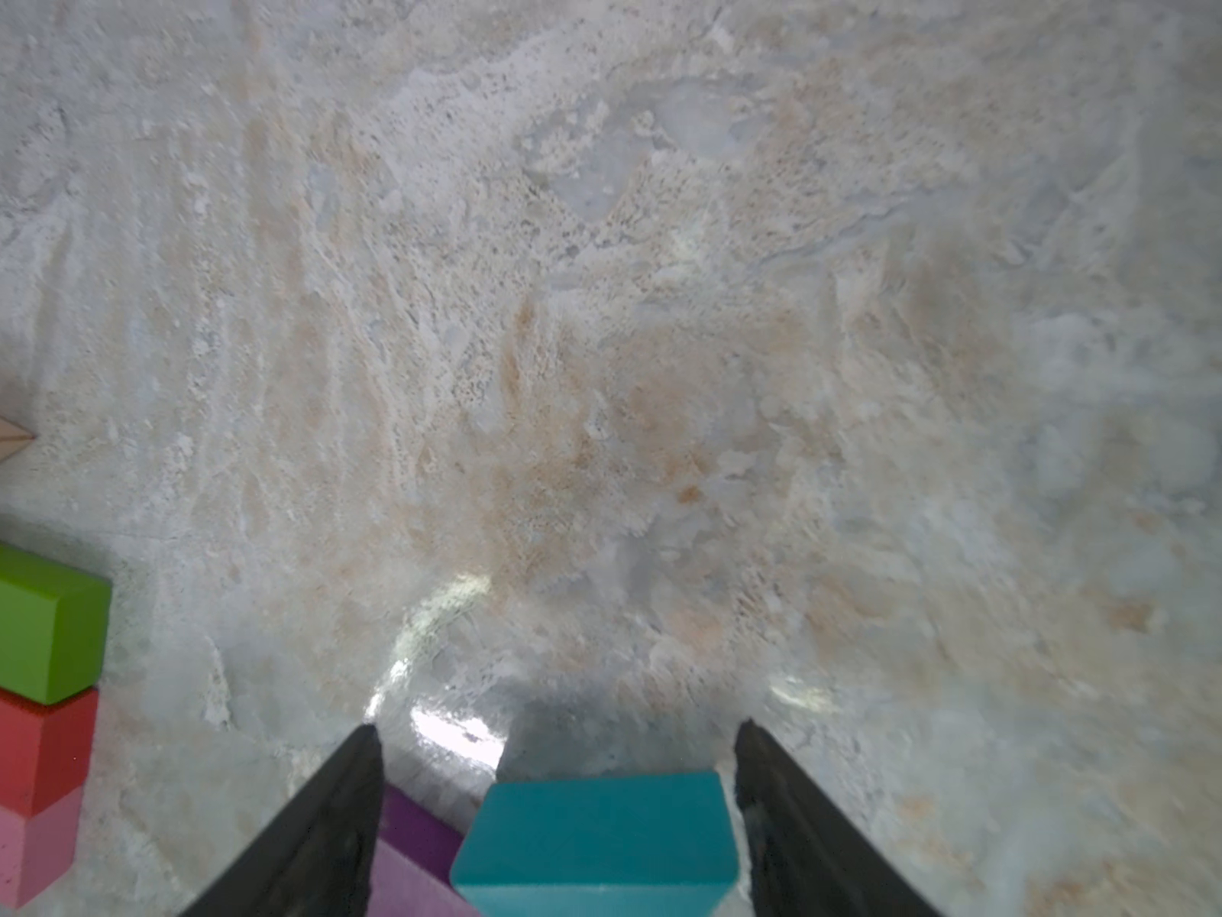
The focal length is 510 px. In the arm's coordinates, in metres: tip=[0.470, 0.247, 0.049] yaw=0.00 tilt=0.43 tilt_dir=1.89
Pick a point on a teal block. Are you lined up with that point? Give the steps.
Teal block: at (616, 845)
Where the gripper would land: (589, 667)
Offset right in the picture ≈ 0.008 m
Offset up in the picture ≈ -0.025 m
Picture right, in the arm's axes = (cos(yaw), sin(yaw)) = (cos(0.00), sin(0.00)) = (1.000, 0.000)
Picture up, in the arm's axes = (-sin(yaw), cos(yaw)) = (0.000, 1.000)
Move = offset right × picture right + offset up × picture up = 0.008 × (1.000, 0.000) + (-0.025) × (0.000, 1.000) = (0.008, -0.025) m
New position = tip + move = (0.470, 0.247) + (0.008, -0.025) = (0.478, 0.222) m
Length of the move = √(0.008² + (-0.025)²) = 0.026 m
Lined up (within 0.02 m)? 0.026 ≥ 0.02, so no
